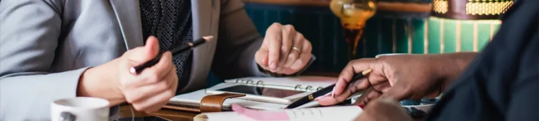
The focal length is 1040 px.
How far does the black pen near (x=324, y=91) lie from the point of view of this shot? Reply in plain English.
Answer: The black pen near (x=324, y=91) appears at a camera distance of 145.2 centimeters.
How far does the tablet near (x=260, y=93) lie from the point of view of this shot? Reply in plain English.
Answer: The tablet near (x=260, y=93) appears at a camera distance of 156.0 centimeters.
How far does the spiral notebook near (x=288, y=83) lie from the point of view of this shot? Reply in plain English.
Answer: The spiral notebook near (x=288, y=83) appears at a camera distance of 161.3 centimeters.
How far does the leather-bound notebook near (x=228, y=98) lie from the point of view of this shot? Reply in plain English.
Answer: The leather-bound notebook near (x=228, y=98) appears at a camera distance of 147.2 centimeters.
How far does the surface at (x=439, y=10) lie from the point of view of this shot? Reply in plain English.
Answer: The surface at (x=439, y=10) appears at a camera distance of 192.9 centimeters.
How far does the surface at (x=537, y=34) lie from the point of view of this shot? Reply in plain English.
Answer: The surface at (x=537, y=34) appears at a camera distance of 91.9 centimeters.
